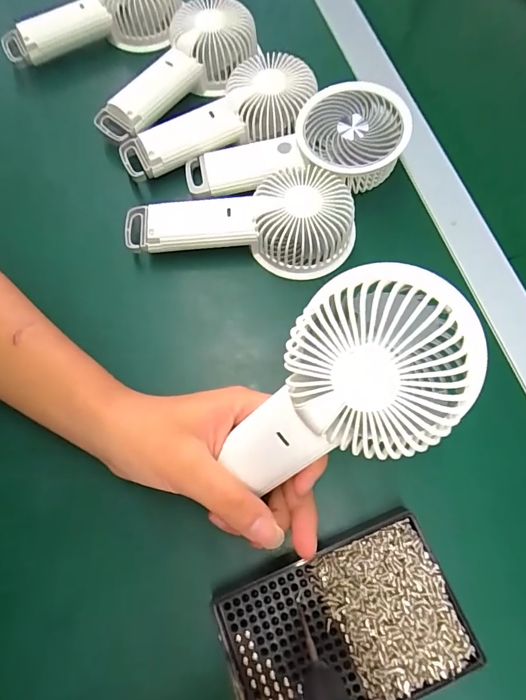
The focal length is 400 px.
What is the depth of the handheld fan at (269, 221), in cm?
32.4
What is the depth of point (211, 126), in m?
0.336
